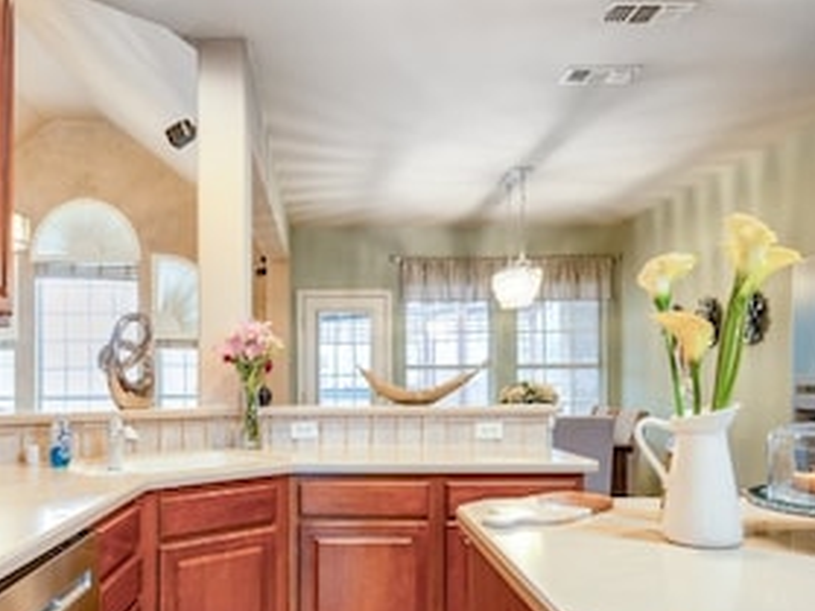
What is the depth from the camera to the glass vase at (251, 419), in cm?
325.2
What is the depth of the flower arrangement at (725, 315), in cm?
124.6
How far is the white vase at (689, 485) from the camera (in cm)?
128.1
